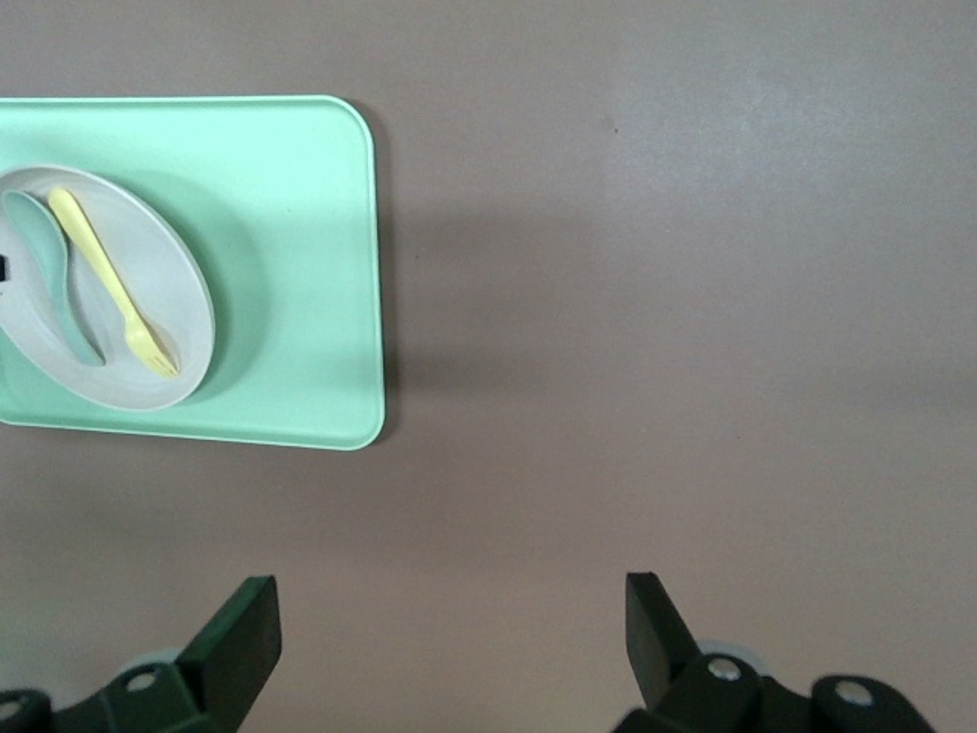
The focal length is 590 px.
gripper-frame up/down to the tray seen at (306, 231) (inches; positive means up)	+5
fingertip-to-plate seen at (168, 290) distance (inches)	16
the tray sideways distance from gripper (inches; use signs: + is right)	-5
fingertip approach distance the tray (inches)	12
